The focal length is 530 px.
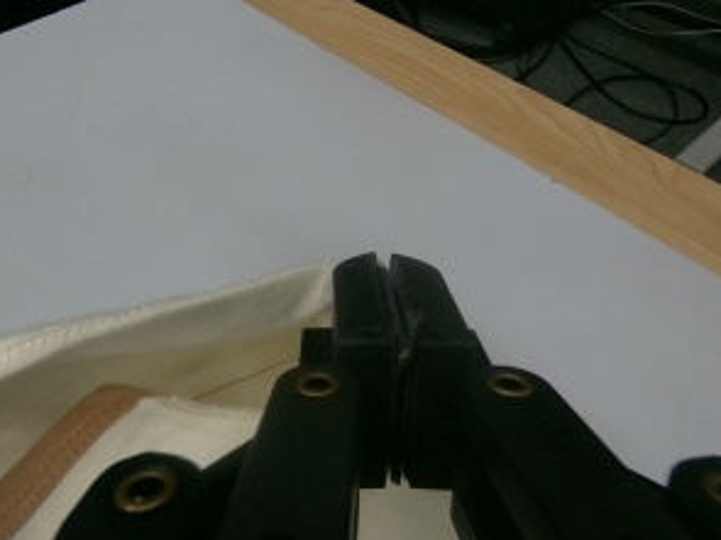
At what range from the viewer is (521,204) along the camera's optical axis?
0.309 meters

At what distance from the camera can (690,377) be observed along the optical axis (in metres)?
0.246

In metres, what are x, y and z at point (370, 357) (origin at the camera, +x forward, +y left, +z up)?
(0.079, -0.001, -0.013)

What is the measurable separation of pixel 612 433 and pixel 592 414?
1.0cm

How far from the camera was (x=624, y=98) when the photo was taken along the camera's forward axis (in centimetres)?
145.3

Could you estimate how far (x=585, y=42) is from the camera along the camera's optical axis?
5.301 feet

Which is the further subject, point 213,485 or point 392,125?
point 392,125

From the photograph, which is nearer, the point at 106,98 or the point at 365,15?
the point at 106,98

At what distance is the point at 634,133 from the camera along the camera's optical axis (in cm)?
136.5

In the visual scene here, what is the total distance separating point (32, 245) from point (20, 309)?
0.042 meters

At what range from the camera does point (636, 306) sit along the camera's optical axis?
0.268 meters

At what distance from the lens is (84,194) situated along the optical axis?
0.990 ft

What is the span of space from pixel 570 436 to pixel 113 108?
371 millimetres

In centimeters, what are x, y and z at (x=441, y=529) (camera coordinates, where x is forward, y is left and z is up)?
(20.0, -3.0, -9.7)

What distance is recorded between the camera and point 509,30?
155.7cm

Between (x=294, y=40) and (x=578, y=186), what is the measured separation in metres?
0.236

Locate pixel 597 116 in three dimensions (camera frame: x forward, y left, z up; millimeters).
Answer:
(1404, -608, 397)

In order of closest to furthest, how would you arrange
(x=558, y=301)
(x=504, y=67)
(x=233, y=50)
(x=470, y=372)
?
1. (x=470, y=372)
2. (x=558, y=301)
3. (x=233, y=50)
4. (x=504, y=67)

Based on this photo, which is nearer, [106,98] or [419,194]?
[419,194]

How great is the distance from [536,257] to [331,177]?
0.124m

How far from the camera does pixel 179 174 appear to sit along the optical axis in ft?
1.030

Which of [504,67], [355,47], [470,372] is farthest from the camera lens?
[504,67]

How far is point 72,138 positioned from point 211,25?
15.7 centimetres
